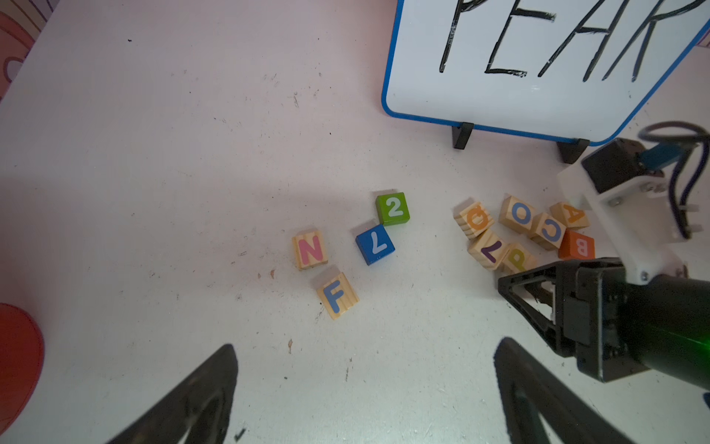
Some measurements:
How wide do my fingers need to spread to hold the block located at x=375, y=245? 31 millimetres wide.
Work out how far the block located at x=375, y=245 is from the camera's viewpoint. Roughly 246 millimetres.
